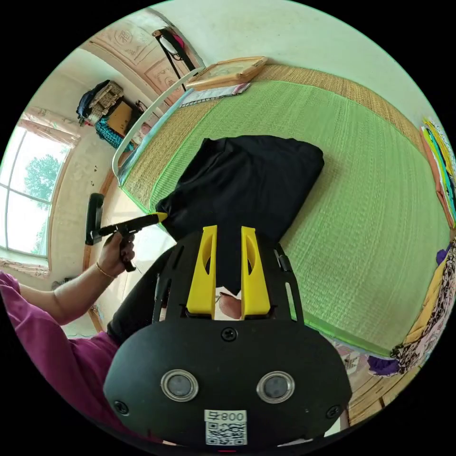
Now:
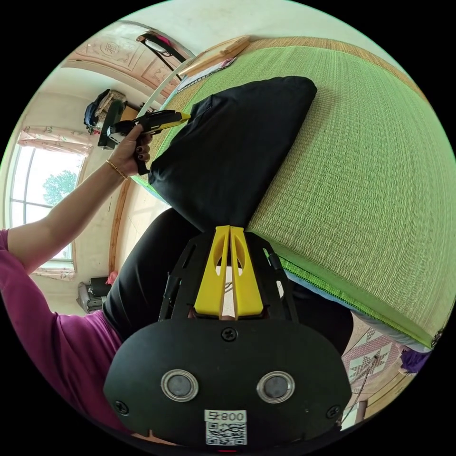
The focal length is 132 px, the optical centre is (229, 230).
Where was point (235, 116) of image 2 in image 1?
[250, 175]
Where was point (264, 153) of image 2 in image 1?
[274, 226]
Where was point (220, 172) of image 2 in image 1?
[234, 235]
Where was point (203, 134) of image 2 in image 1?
[215, 183]
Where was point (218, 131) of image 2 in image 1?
[232, 187]
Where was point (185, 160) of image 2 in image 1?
[197, 208]
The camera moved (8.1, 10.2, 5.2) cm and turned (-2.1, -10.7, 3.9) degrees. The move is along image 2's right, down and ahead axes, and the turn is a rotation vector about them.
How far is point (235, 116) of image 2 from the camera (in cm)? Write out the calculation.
In image 1: (250, 175)
Lens distortion: too large to triangulate
Depth: about 22.6 cm
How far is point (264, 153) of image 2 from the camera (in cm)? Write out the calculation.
In image 1: (274, 226)
Lens distortion: too large to triangulate
Depth: about 19.3 cm
